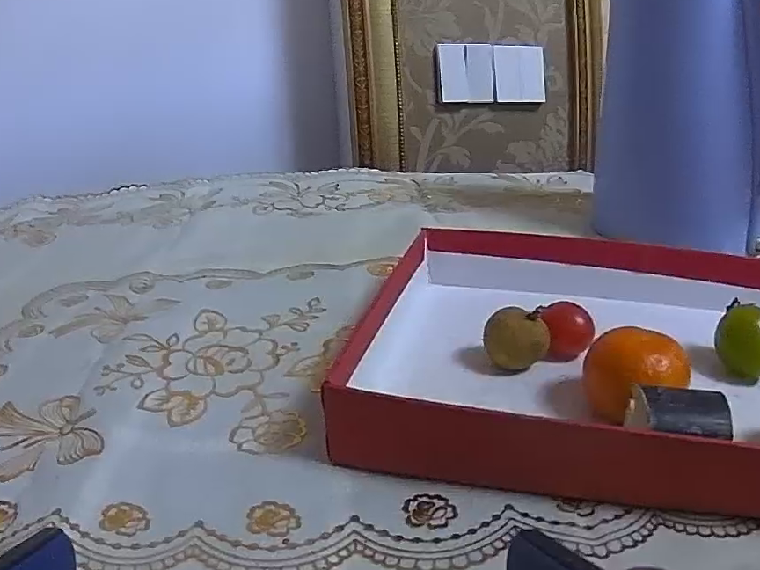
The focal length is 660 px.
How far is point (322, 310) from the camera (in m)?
0.368
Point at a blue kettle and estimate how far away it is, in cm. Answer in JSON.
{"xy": [690, 100], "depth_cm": 36.3}
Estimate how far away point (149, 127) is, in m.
0.943
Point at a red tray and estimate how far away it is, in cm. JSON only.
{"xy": [575, 465], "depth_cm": 20.1}
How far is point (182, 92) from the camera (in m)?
0.926
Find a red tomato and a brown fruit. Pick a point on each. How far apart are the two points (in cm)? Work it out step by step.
Red tomato: at (568, 329), depth ≈ 28.2 cm
Brown fruit: at (514, 339), depth ≈ 27.7 cm
Gap across the image ≈ 3.0 cm
Depth gap = 28.2 - 27.7 = 0.5 cm
Total distance = sqrt(gap across the image^2 + depth gap^2) = sqrt(3.0^2 + 0.5^2) = 3.0 cm
